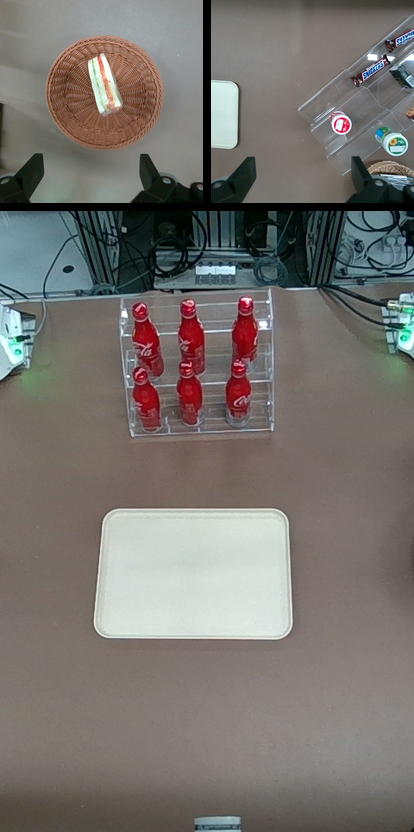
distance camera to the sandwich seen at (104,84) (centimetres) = 35.6
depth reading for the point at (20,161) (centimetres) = 55.4
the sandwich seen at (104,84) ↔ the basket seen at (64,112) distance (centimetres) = 16.5
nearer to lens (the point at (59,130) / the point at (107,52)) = point at (107,52)
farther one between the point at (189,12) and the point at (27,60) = point at (27,60)
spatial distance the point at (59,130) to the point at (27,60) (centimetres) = 22.2
